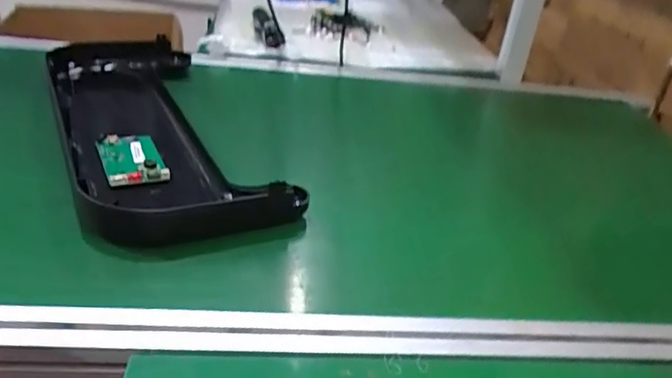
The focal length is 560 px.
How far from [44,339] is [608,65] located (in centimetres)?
138.2

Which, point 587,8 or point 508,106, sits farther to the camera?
point 587,8

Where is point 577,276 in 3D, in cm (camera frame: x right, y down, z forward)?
(53.5, 19.3, 125.1)

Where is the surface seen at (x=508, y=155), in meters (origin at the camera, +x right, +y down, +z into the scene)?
(0.358, -0.069, 1.172)

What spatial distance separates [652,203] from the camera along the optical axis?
1.123 metres

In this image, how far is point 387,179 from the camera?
1.225 m

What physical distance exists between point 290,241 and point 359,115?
0.539 m

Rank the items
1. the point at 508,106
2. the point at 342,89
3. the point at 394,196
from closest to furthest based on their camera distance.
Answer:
the point at 342,89 → the point at 508,106 → the point at 394,196

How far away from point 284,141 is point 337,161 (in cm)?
13.9

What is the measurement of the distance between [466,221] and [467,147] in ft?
0.705

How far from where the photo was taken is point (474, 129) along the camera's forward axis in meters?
1.117

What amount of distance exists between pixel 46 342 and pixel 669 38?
1.313 metres

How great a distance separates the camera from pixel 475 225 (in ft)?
4.300

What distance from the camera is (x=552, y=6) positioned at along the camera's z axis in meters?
1.729

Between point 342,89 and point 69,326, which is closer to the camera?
point 69,326

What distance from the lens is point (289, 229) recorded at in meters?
0.543

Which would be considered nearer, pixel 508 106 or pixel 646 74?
pixel 508 106

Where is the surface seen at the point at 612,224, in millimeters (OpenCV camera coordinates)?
(584, 74, 1195)

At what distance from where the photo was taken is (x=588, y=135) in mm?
1100

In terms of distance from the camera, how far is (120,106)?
868 mm

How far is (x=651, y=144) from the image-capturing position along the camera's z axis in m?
1.062

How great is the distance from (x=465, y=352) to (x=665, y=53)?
1108 mm

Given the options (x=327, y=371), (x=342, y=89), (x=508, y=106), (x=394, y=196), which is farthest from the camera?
(x=394, y=196)
